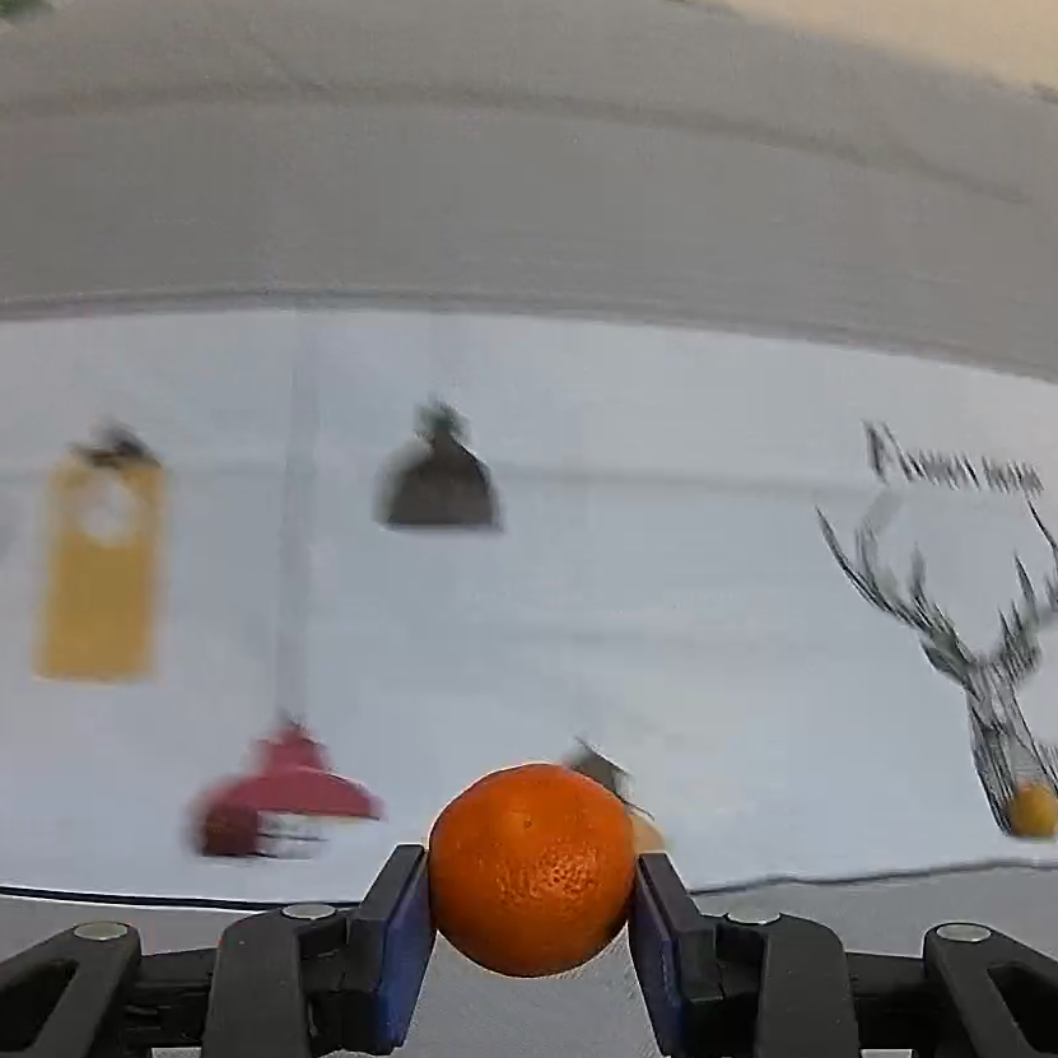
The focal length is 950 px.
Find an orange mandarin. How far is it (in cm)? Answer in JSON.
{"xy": [534, 868], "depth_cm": 12.9}
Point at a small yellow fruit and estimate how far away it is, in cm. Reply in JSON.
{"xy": [1036, 811], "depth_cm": 44.2}
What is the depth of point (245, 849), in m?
0.383
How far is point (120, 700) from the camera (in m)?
0.420
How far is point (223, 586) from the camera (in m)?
0.441
